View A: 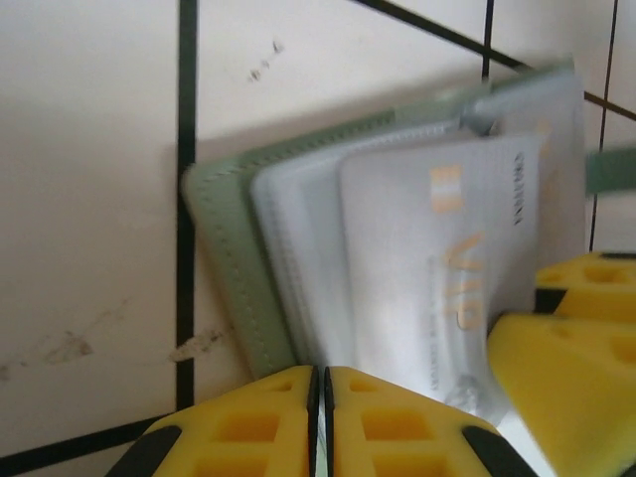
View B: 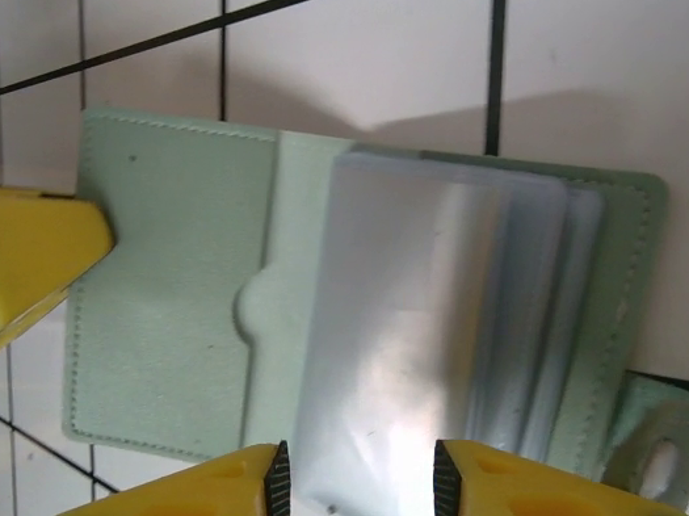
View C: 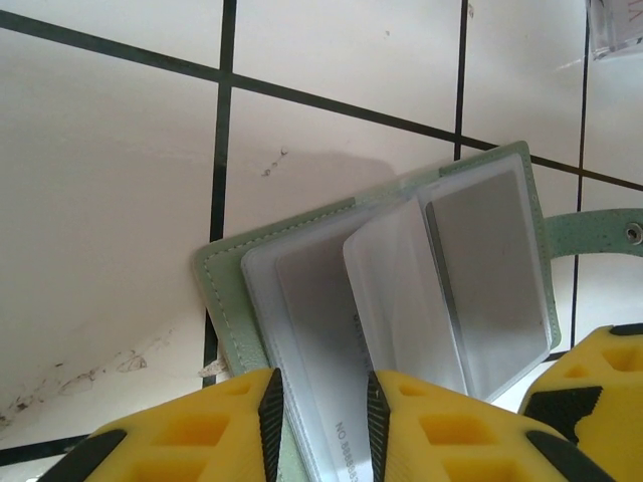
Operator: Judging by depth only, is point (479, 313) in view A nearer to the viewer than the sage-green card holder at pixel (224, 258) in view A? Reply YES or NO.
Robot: NO
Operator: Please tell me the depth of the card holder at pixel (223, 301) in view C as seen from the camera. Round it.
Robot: About 5 inches from the camera.
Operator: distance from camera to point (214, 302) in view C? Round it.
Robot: Around 5 inches.
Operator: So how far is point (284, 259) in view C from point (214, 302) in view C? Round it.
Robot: It's about 1 inch.
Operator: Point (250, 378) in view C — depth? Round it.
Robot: Depth: 3 inches.
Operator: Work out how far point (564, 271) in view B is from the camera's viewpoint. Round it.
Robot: Looks like 4 inches.
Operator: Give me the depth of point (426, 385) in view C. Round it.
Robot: 3 inches from the camera.
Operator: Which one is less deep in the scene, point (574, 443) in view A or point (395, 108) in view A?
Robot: The closer one is point (574, 443) in view A.
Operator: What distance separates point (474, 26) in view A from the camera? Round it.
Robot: Its depth is about 5 inches.
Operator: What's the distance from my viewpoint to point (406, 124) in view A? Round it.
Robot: 4 inches, roughly.
